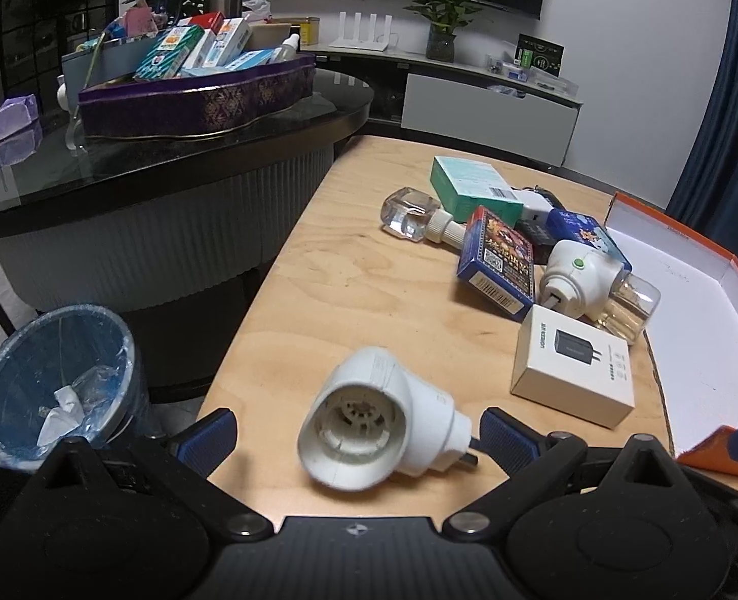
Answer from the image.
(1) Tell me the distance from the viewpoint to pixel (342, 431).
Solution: 14.8 centimeters
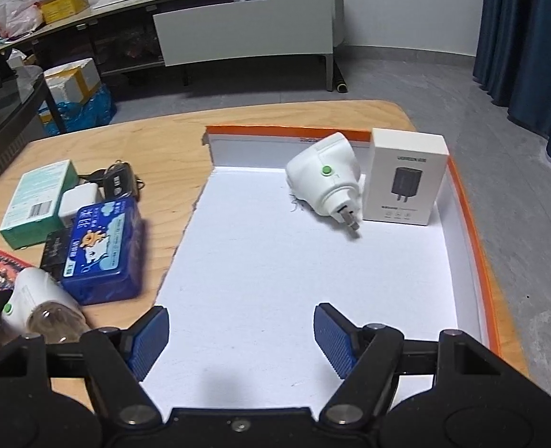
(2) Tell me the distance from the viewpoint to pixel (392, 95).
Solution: 129.0 centimeters
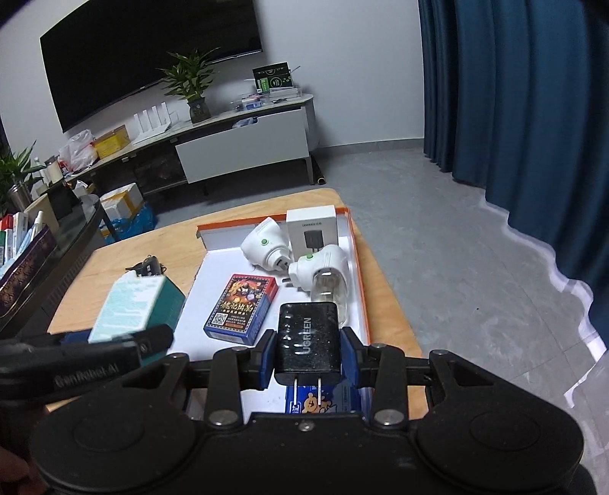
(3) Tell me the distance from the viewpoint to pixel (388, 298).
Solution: 31.5 centimeters
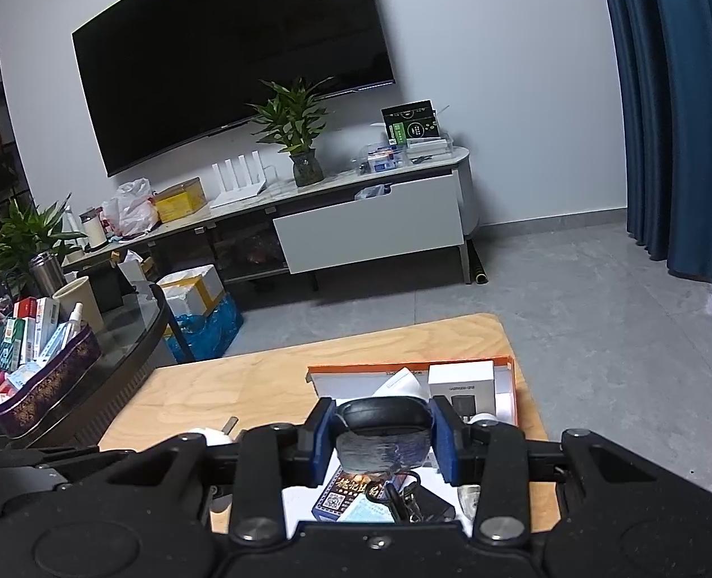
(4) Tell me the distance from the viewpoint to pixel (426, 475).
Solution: 35.0 centimeters
